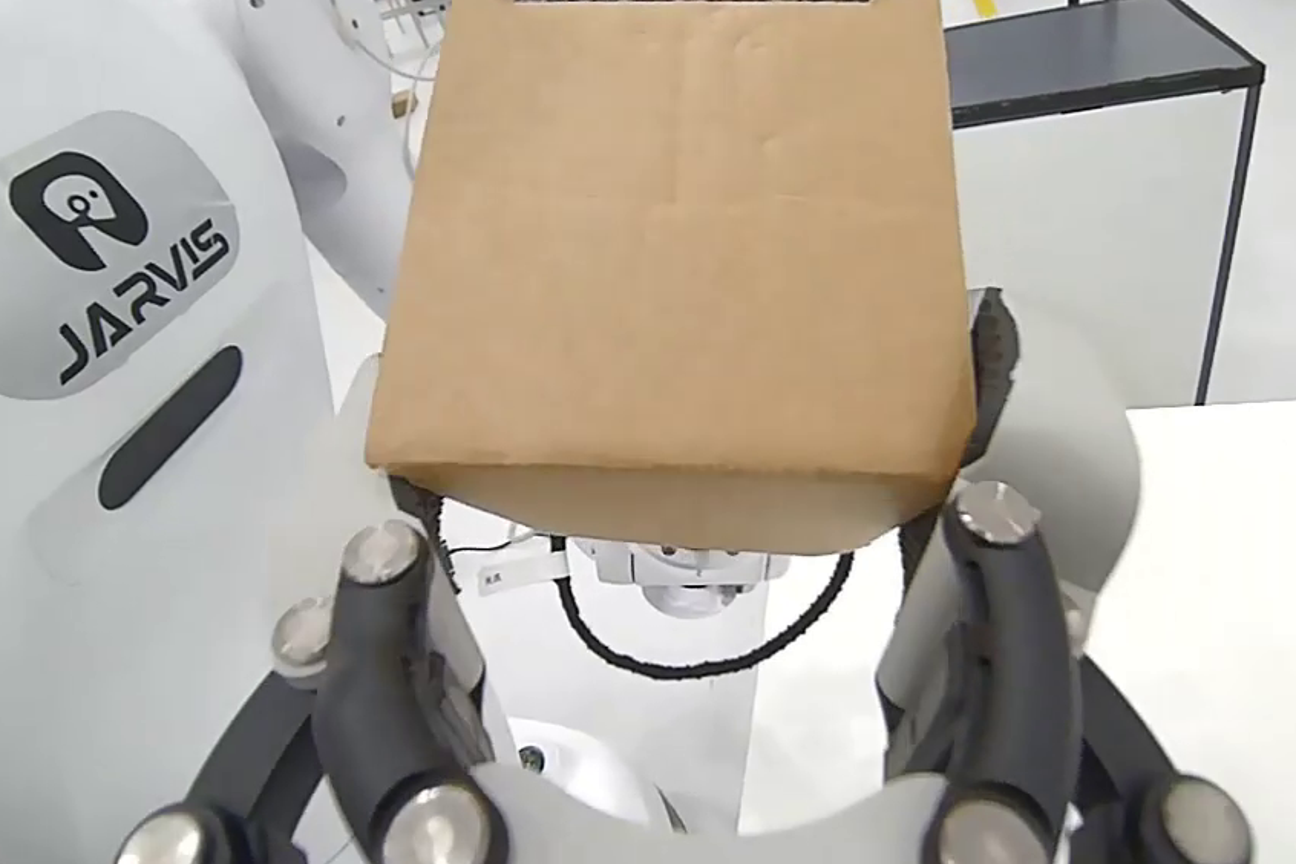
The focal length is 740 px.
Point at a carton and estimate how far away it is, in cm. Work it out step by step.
Pixel: (682, 258)
Opposite edges: (398, 277), (964, 271)
Apparent size = √((964 − 398)² + (277 − 271)²) = 566 px
Actual size ≈ 7.8 cm
Distance from the camera = focal length × actual size / apparent size = 740 × 7.8 / 566 = 10.2 cm
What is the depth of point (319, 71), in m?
0.39
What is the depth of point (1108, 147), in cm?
93.2
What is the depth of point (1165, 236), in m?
0.99
